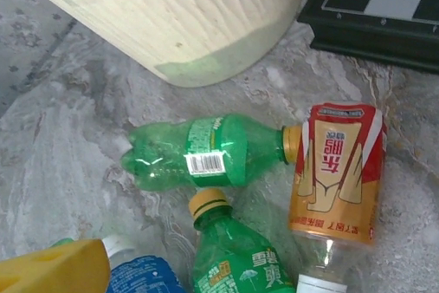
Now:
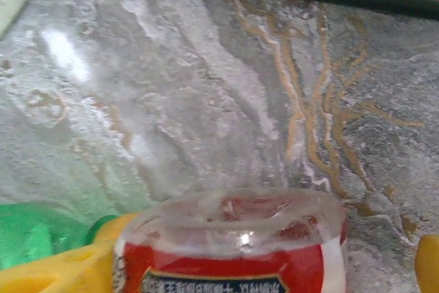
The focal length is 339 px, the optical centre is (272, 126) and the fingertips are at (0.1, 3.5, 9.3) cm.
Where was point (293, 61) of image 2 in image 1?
[376, 86]
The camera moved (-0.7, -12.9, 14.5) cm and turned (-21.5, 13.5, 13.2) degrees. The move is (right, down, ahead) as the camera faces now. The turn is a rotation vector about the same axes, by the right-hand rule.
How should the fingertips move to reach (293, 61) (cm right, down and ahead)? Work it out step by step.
Match in image 1: (376, 86)
Lens distortion: small
Corrected for the turn = (376, 86) rotated by (21.5, -13.5, -13.2) degrees = (272, -67)
Disparity in y = -67 − 61 = -128 px
Pixels from centre = -67 − 126 = -193 px
Depth = (focal length × move down − pixels from centre × move ahead) / disparity = (339 × (-12.9) − (-193) × 14.5) / (-128) = (-4373.1 − (-2798.5)) / (-128) = -1574.6 / (-128) = 12.3 cm
Right of the camera = (x − centre x) × depth / focal length = (293 − 272) × 12.3 / 339 = 0.8 cm
Down from the camera = (y − centre y) × depth / focal length = (61 − 126) × 12.3 / 339 = -2.4 cm
From the fingertips = (right, down, depth) − fingertips = (0.8, -2.4, 12.3) − (0.1, 3.5, 9.3) = (0.7, -5.9, 3.0) cm
Between the fingers? no
